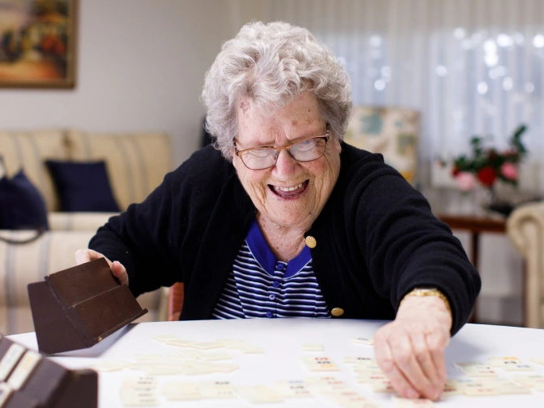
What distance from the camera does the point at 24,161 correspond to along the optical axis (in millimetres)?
5241

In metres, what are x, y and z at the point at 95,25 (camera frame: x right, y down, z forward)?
(-1.17, -1.19, 5.95)

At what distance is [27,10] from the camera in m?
5.66

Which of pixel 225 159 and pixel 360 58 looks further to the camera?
pixel 360 58

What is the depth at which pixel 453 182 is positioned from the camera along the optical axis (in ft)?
18.0

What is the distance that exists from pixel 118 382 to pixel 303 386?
261 mm

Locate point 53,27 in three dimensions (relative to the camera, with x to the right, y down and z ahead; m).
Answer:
(-1.40, -1.14, 5.77)

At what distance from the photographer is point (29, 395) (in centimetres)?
102

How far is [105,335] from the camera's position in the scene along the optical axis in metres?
1.46

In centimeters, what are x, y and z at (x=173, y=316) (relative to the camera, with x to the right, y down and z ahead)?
(-22, 25, 200)

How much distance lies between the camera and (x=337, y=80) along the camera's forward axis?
173 centimetres

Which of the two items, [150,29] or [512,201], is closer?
[512,201]

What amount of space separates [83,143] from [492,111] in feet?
8.34

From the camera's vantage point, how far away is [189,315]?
1.84 metres

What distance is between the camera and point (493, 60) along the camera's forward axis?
536cm

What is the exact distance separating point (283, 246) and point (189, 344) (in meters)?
0.40

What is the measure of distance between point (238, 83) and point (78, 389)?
0.81 meters

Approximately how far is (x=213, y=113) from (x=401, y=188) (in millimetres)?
413

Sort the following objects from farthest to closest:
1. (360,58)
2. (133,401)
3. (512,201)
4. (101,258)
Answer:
(360,58) → (512,201) → (101,258) → (133,401)

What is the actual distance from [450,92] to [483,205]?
0.86 meters

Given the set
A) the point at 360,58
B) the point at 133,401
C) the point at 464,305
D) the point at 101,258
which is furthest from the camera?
the point at 360,58

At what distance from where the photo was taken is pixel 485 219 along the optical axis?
4.84m

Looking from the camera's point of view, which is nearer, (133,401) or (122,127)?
(133,401)
